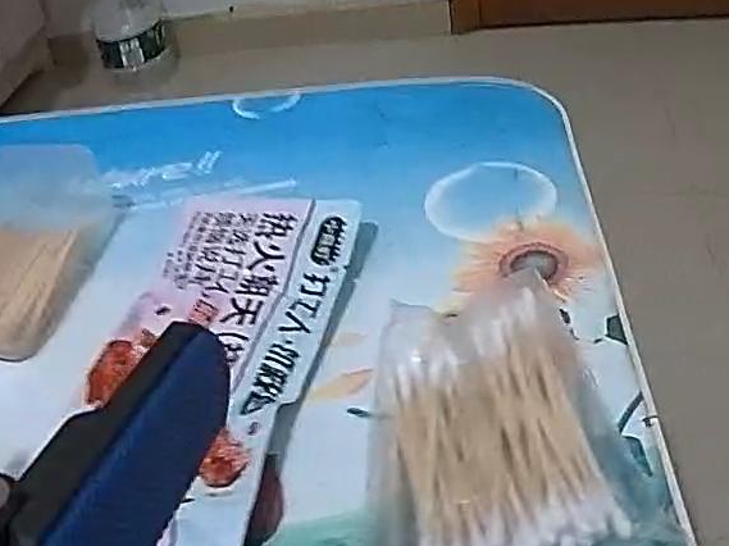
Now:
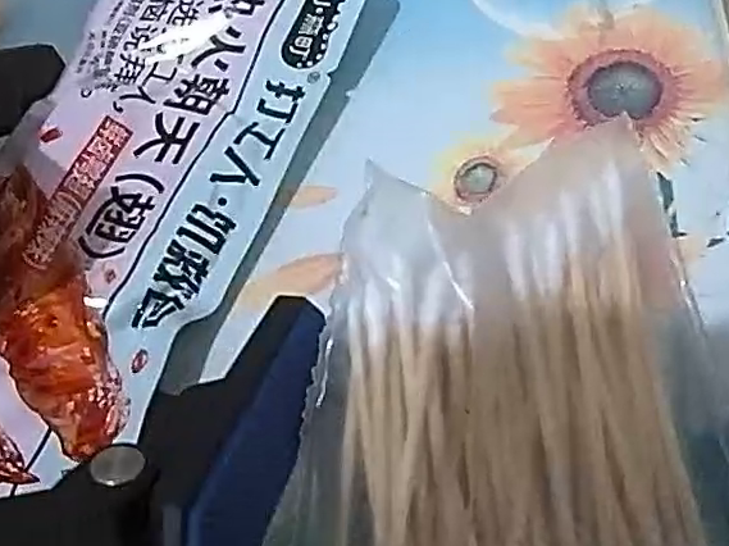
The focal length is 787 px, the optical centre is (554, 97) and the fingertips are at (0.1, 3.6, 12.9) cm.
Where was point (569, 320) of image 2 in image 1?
[512, 373]
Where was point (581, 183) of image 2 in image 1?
[510, 302]
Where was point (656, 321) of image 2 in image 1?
[565, 376]
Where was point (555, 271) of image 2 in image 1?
[501, 348]
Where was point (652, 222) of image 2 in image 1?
[557, 325]
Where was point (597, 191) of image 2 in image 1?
[520, 305]
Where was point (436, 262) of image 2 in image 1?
[434, 345]
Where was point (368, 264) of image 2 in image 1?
[395, 354]
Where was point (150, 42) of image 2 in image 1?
[216, 256]
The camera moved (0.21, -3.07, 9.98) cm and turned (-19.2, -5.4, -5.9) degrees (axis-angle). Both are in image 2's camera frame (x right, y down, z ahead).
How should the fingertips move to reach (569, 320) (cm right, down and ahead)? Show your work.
Match in image 1: (512, 373)
Lens distortion: small
Corrected for the turn = (512, 373) rotated by (19.2, 5.4, 5.9) degrees = (574, 97)
Shift in y = 97 - 320 = -223 px
Pixels from centre = 97 - 97 = 0 px
Depth = (focal length * move down - pixels from centre * move ahead) / shift = (787 * (-3.07) - 0 * 9.98) / (-223) = (-2416.09 - 0) / (-223) = -2416.09 / (-223) = 10.8 cm
Right of the camera = (x - centre x) * depth / focal length = (569 - 554) * 10.8 / 787 = 0.2 cm
Down from the camera = (y - centre y) * depth / focal length = (320 - 97) * 10.8 / 787 = 3.1 cm
Offset = (right, down, depth) - fingertips = (0.2, 3.1, 10.8) - (0.1, 3.6, 12.9) = (0.1, -0.5, -2.1) cm
Would closing now pinch that exact spot? yes
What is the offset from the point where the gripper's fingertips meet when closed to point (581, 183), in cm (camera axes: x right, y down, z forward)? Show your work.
Match in image 1: (510, 302)
Lens distortion: small
Corrected for the turn = (510, 302) rotated by (19.2, 5.4, 5.9) degrees = (578, 32)
Shift in y = 32 - 183 = -151 px
Pixels from centre = 32 - 97 = -65 px
Depth = (focal length * move down - pixels from centre * move ahead) / shift = (787 * (-3.07) - (-65) * 9.98) / (-151) = (-2416.09 - (-648.7)) / (-151) = -1767.39 / (-151) = 11.7 cm
Right of the camera = (x - centre x) * depth / focal length = (581 - 554) * 11.7 / 787 = 0.4 cm
Down from the camera = (y - centre y) * depth / focal length = (183 - 97) * 11.7 / 787 = 1.3 cm
Offset = (right, down, depth) - fingertips = (0.4, 1.3, 11.7) - (0.1, 3.6, 12.9) = (0.3, -2.3, -1.2) cm
Would closing now pinch that exact spot? no
